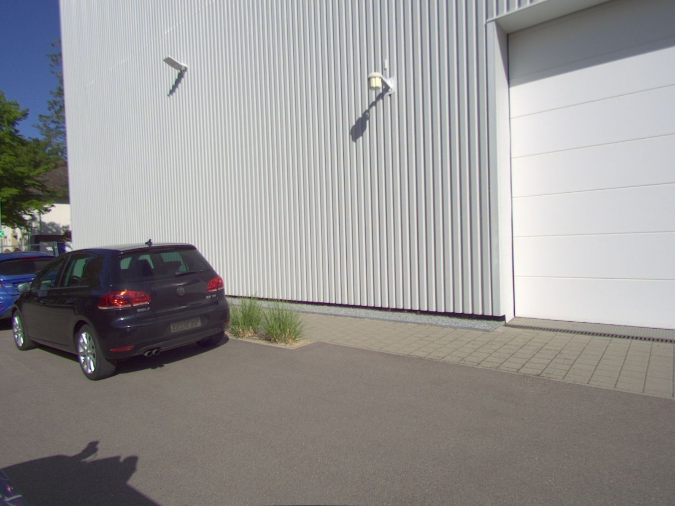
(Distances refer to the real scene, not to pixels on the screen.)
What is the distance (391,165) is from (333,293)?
8.47ft

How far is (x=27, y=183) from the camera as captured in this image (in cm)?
2869

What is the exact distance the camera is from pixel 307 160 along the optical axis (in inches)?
334

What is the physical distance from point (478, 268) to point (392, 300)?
159 centimetres

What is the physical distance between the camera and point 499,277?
630 centimetres

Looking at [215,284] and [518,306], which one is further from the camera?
[518,306]

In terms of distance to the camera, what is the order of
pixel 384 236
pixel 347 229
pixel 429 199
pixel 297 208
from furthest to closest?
pixel 297 208 → pixel 347 229 → pixel 384 236 → pixel 429 199

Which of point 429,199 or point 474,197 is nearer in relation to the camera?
point 474,197

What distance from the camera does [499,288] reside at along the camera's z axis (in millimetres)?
6321

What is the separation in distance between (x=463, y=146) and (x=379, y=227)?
6.23ft

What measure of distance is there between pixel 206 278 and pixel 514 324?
4.53 metres

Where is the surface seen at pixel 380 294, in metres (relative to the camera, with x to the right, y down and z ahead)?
(0.76, 0.72, 7.55)

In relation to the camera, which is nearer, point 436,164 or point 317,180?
point 436,164

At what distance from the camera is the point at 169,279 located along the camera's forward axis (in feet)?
15.2

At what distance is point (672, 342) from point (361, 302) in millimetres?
4371

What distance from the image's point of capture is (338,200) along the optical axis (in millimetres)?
8056

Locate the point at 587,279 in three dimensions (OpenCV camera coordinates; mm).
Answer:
(3577, 370, 6271)

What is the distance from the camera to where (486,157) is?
6376mm

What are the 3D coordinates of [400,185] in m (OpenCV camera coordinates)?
(1.08, -1.11, 7.23)

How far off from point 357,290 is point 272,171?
3.25 metres

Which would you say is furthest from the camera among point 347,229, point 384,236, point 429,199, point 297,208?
point 297,208

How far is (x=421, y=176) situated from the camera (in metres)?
7.00

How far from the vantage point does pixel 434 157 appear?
22.6 ft
